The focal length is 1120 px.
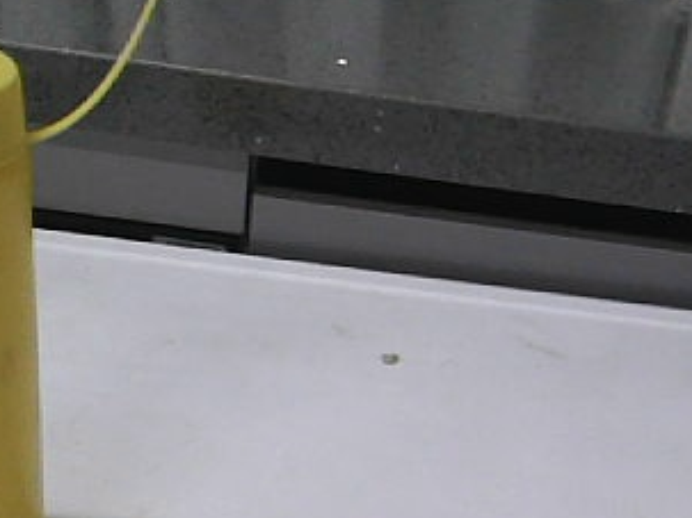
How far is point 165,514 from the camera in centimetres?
39.8

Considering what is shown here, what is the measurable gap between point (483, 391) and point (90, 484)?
0.177 m

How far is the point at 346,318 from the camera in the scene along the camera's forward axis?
21.42 inches

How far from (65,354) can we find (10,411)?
0.559 feet

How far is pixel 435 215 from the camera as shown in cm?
59.2

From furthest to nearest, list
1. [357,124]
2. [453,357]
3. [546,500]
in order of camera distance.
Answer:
1. [357,124]
2. [453,357]
3. [546,500]

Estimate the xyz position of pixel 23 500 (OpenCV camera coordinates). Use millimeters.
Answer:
(-96, 73, 340)

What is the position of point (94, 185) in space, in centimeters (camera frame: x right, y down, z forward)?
(-13.0, -3.7, 60.0)

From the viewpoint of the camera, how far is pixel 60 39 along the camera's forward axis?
22.70 inches

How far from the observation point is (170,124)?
0.569 meters

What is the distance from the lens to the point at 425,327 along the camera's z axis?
544 millimetres

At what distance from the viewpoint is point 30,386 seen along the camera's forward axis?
0.332 meters

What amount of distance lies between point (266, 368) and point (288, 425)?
0.045 m

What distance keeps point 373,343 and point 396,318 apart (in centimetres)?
2.8

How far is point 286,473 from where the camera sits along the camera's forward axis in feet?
1.400

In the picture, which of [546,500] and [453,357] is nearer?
[546,500]

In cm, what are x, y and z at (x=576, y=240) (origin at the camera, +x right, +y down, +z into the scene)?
(12.1, -1.0, 58.6)

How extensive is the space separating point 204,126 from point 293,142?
0.044 metres

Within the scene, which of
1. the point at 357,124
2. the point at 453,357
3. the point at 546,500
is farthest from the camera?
the point at 357,124

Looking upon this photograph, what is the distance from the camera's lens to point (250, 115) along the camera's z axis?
22.07 inches

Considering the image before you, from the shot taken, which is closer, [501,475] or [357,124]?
[501,475]

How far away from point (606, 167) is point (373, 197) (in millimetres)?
123
